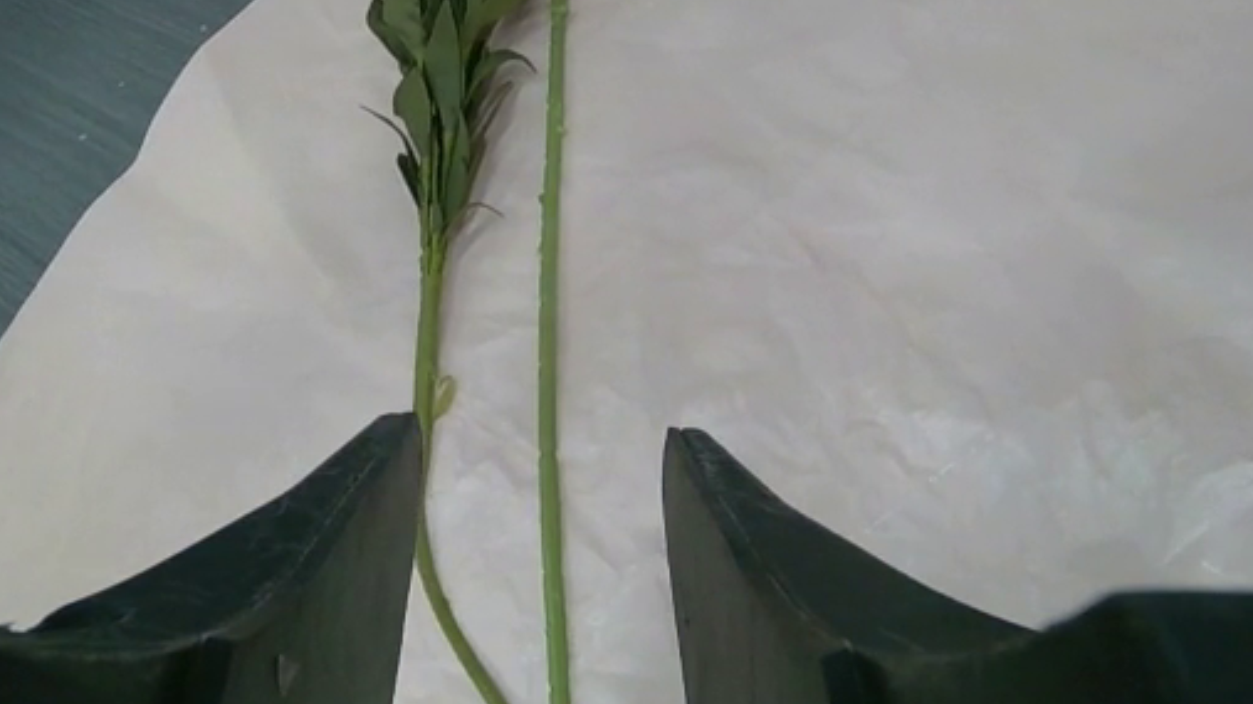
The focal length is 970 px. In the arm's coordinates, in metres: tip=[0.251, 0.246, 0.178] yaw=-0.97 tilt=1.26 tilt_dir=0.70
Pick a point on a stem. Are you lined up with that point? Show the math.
Stem: at (433, 263)
Spot straight below the gripper: (705, 579)
Error right in the image: about -0.088 m
Error up in the image: about 0.109 m
Image right, in the arm's axes = (cos(yaw), sin(yaw)) = (cos(-0.97), sin(-0.97)) = (0.565, -0.825)
Image up, in the arm's axes = (-sin(yaw), cos(yaw)) = (0.825, 0.565)
Move = error right * image right + error up * image up = -0.088 * (0.565, -0.825) + 0.109 * (0.825, 0.565) = (0.040, 0.134) m
Goal = tip + move = (0.251, 0.246) + (0.040, 0.134) = (0.291, 0.380) m
Distance to move = sqrt(0.040^2 + 0.134^2) = 0.140 m
Lined up (within 0.02 m)? 0.140 >= 0.02, so no
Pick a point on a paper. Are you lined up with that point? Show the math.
Paper: at (955, 156)
Spot straight below the gripper: (705, 579)
Error right in the image: about 0.087 m
Error up in the image: about 0.128 m
Image right, in the arm's axes = (cos(yaw), sin(yaw)) = (cos(-0.97), sin(-0.97)) = (0.565, -0.825)
Image up, in the arm's axes = (-sin(yaw), cos(yaw)) = (0.825, 0.565)
Move = error right * image right + error up * image up = 0.087 * (0.565, -0.825) + 0.128 * (0.825, 0.565) = (0.155, 0.001) m
Goal = tip + move = (0.251, 0.246) + (0.155, 0.001) = (0.406, 0.247) m
Distance to move = sqrt(0.155^2 + 0.001^2) = 0.155 m
Lined up (within 0.02 m)? 0.155 >= 0.02, so no
